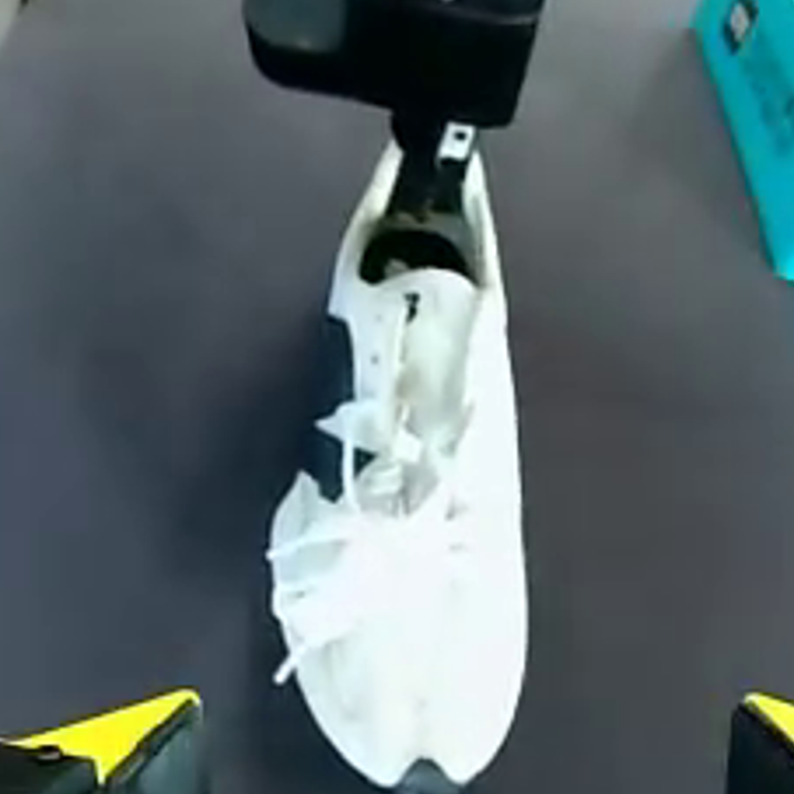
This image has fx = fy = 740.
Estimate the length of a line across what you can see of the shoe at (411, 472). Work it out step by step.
Actual span ~ 8.8 cm
Edge pixels: (302, 472), (515, 472)
Apparent span = 515 - 302 = 213 px
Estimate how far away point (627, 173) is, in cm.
52.0
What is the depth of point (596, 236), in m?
0.481
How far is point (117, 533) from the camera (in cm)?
32.9
